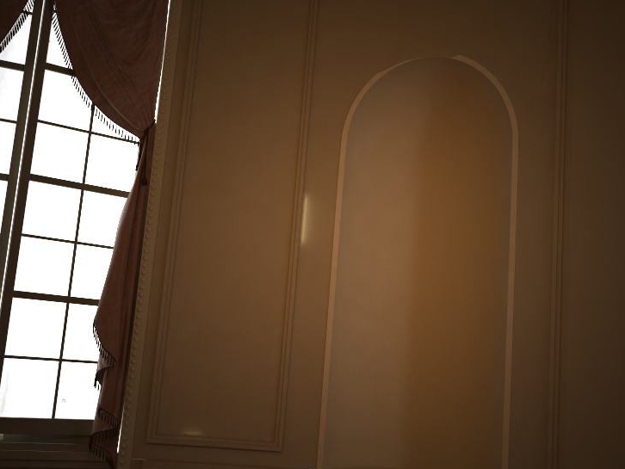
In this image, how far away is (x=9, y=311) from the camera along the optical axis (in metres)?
3.96

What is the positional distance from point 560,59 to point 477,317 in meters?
1.44

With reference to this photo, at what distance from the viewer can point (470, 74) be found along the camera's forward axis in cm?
422

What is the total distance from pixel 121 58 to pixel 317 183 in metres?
1.27

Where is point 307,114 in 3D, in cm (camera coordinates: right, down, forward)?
(-2, -66, 424)

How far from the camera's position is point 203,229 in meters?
4.15

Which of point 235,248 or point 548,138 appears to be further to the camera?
point 235,248

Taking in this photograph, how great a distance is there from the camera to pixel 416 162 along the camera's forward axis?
14.9ft

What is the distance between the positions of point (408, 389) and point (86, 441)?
5.84 ft

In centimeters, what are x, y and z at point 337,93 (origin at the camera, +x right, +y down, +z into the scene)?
(14, -79, 427)

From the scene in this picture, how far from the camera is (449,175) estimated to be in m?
4.50

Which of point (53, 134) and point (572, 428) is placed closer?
point (572, 428)

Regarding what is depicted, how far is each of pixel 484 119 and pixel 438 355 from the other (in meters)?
1.38

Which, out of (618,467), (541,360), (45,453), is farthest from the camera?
(45,453)

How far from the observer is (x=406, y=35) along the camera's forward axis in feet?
14.0

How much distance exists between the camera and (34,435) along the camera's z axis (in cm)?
403

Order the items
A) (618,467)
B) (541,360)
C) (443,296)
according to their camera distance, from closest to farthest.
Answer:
1. (618,467)
2. (541,360)
3. (443,296)

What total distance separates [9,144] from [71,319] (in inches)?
39.6

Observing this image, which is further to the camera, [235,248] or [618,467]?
[235,248]

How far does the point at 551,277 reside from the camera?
3.74 m

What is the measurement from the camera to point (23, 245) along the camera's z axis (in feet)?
13.3

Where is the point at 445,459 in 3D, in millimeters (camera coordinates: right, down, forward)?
(738, 1246, 4191)

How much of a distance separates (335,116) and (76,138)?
56.2 inches
